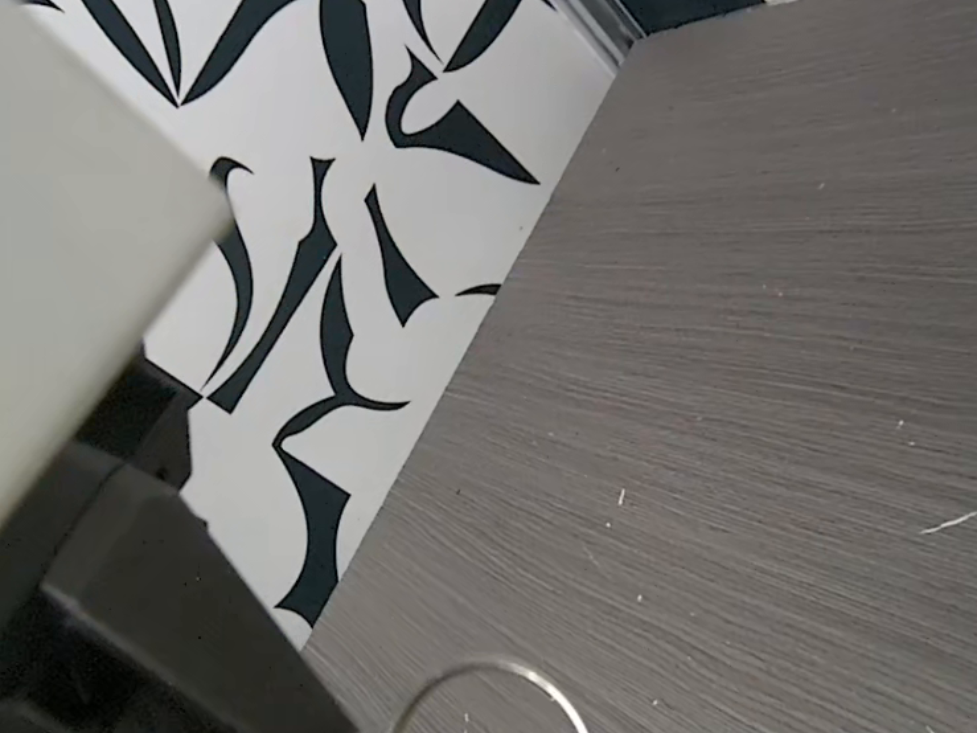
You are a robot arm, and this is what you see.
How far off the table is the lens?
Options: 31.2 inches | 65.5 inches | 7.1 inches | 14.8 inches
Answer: 14.8 inches
